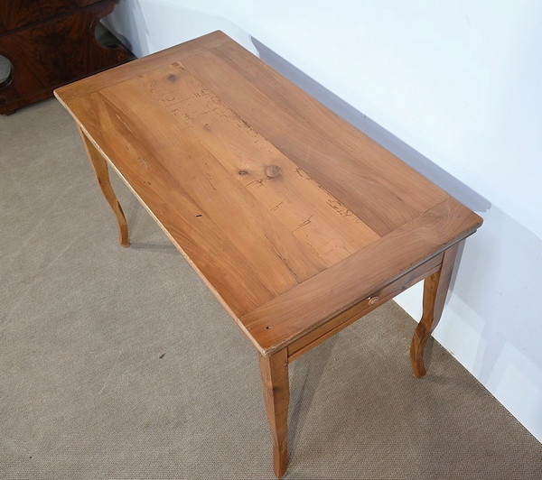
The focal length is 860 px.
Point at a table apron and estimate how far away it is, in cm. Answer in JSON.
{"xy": [363, 307], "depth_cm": 251.7}
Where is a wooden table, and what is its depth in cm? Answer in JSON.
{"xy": [268, 201], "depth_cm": 266.3}
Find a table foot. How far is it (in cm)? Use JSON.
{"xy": [432, 309], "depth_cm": 285.1}
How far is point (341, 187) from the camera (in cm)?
268.2
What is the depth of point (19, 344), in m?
3.40
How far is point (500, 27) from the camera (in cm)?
235.8
